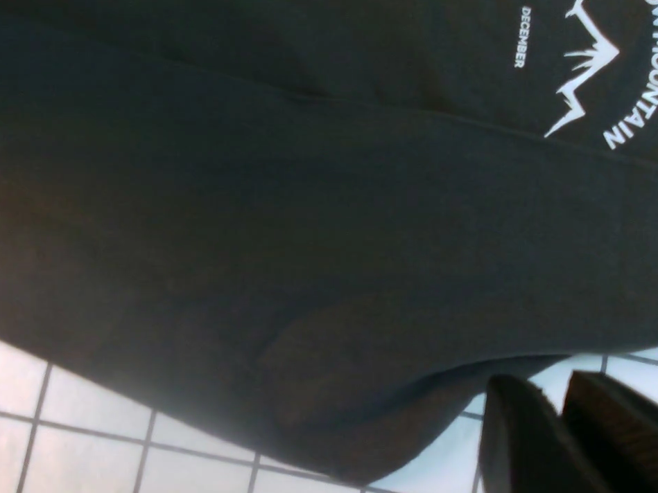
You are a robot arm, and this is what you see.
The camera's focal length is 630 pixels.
Camera-to-surface at <283, 219> range? -> About 28.5 cm.
How far apart, point to point, are the surface at <34, 363> and the surface at <262, 332>? -> About 10.0 cm.
checking depth order, the surface at <34, 363> or the surface at <631, 468> nearer the camera? -> The surface at <631, 468>.
How far off is the surface at <423, 392> from whoever took this picture? -> About 28.0 cm.
